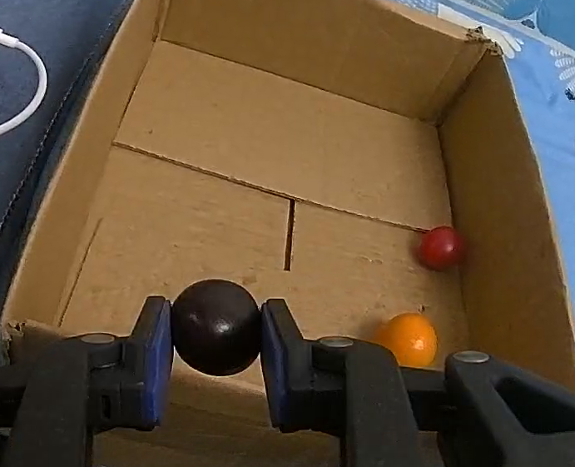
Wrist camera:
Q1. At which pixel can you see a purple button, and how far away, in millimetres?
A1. This photo doesn't show any purple button.

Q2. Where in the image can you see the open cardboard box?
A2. 535,206

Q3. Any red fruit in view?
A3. Yes

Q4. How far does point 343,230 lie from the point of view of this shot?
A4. 442 mm

